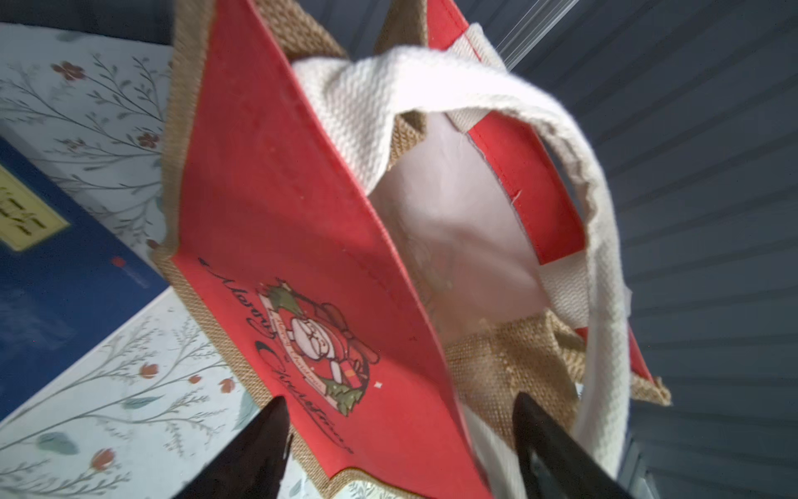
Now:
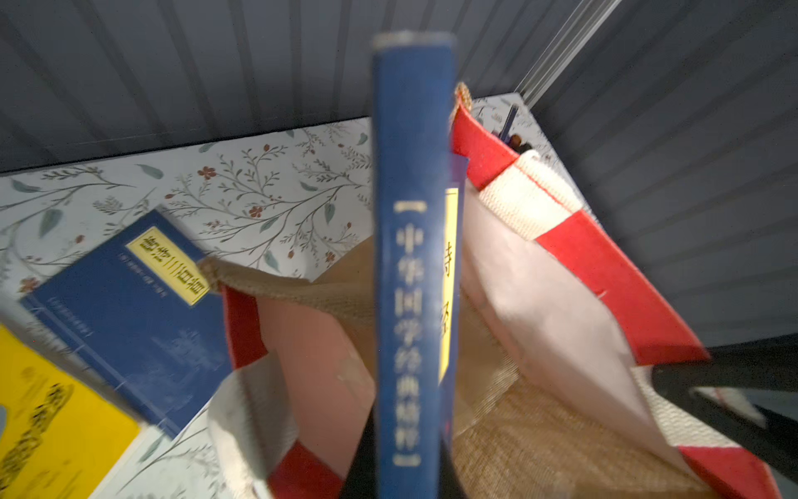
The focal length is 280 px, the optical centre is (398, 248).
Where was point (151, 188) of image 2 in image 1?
out of view
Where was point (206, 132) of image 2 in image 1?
[73, 16]
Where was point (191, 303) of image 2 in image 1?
[16, 248]
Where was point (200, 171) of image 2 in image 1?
[55, 66]
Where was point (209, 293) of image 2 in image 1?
[54, 237]
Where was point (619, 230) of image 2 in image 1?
hidden
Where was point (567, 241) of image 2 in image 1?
moved
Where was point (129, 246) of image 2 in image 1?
out of view
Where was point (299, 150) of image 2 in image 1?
hidden
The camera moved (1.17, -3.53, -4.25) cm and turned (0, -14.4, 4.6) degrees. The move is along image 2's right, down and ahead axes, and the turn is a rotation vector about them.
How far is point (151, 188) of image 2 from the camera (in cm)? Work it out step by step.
Match in image 1: out of view, so can't triangulate
Depth ≈ 32.8 cm
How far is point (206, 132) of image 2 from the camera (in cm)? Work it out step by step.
Match in image 1: (73, 16)
Lens distortion: small, but non-square pixels can throw off triangulation
Depth ≈ 37.4 cm
